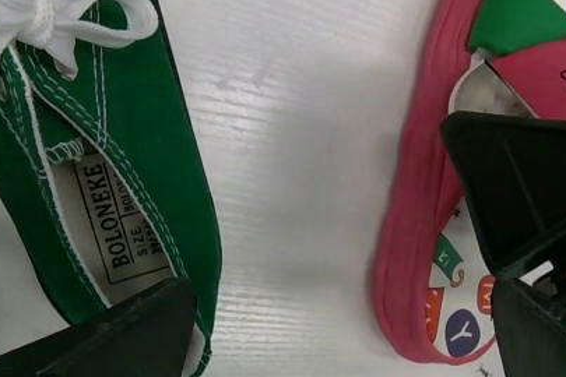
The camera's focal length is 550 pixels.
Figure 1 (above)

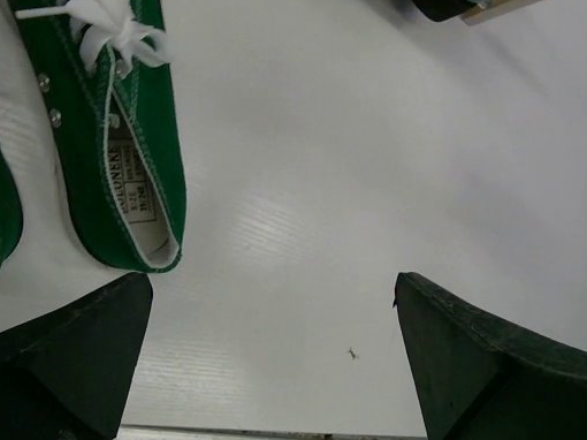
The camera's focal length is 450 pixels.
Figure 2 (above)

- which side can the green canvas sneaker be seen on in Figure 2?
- Left.
